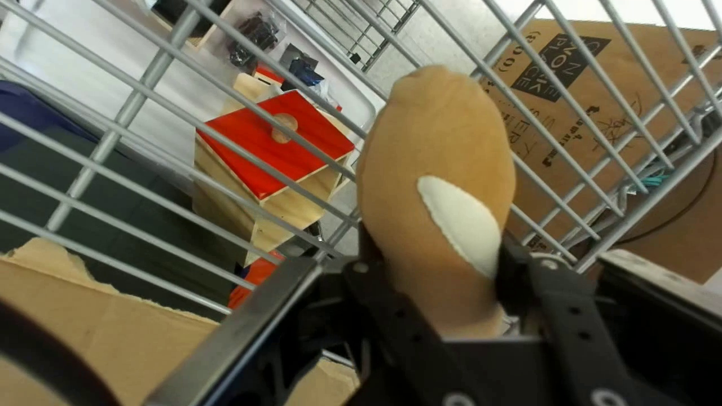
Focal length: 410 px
Input: How far away from the viewer does the bread plush toy near (428, 129) sit in mm?
Output: Roughly 130 millimeters
Input: Depth to the surface at (38, 112), please. Give it in mm.
Output: Roughly 507 millimeters
Input: i need the depth for the surface at (480, 192)
Give it in mm.
Output: Roughly 132 millimeters
